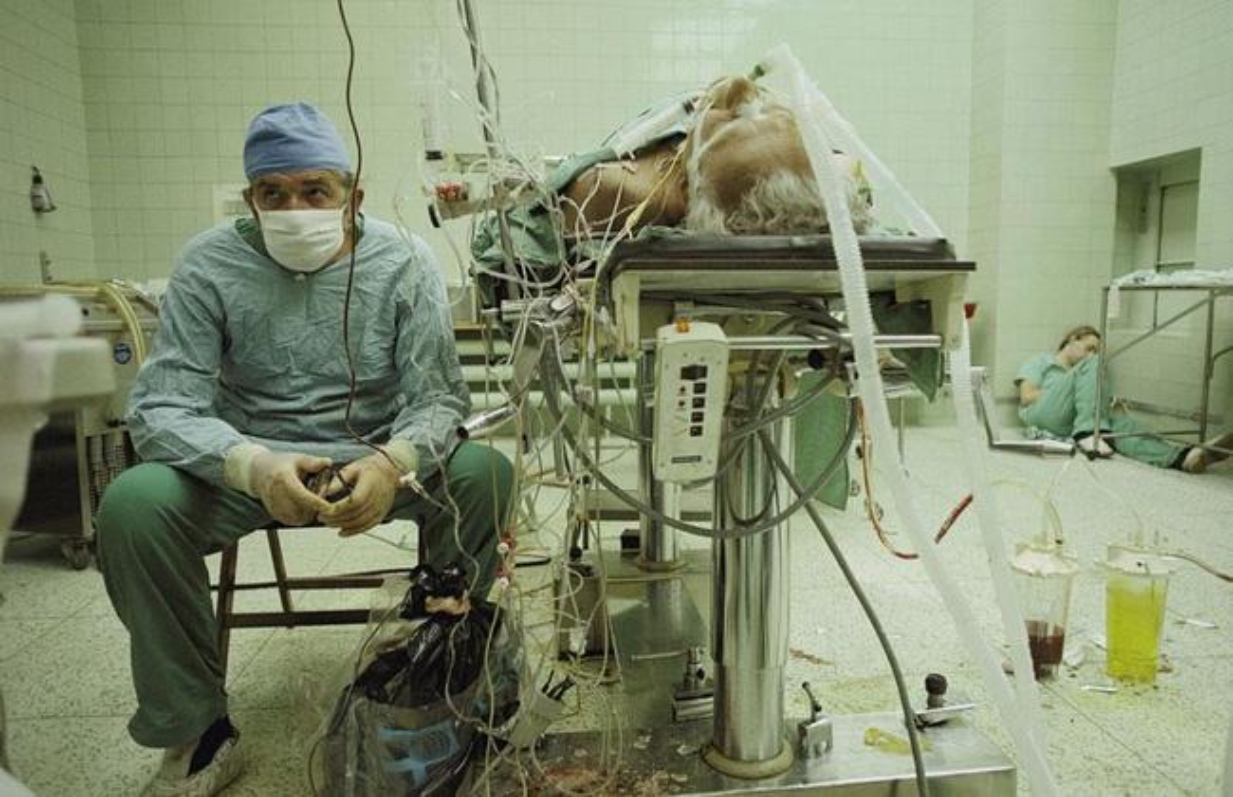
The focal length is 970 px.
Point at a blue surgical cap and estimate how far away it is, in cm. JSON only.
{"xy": [293, 141], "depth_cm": 174.0}
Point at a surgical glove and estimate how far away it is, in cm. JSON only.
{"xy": [277, 481], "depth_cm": 155.0}
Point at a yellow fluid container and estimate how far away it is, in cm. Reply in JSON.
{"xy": [1135, 625], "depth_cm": 186.8}
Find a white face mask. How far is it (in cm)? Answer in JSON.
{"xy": [302, 238], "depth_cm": 176.3}
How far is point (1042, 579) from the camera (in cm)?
188.1
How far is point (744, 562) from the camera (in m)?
1.414
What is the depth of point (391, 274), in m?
1.850
